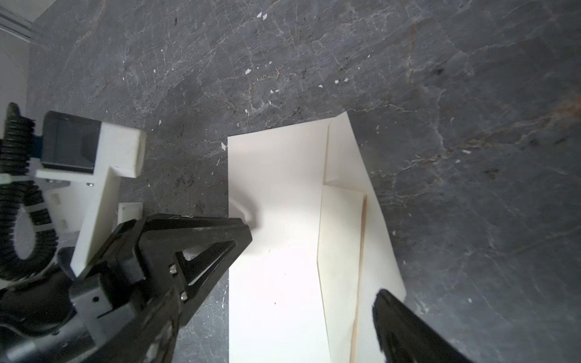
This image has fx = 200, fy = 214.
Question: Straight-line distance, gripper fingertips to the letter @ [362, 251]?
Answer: 90 mm

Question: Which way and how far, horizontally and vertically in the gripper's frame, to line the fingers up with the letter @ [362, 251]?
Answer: right by 66 mm, then down by 27 mm

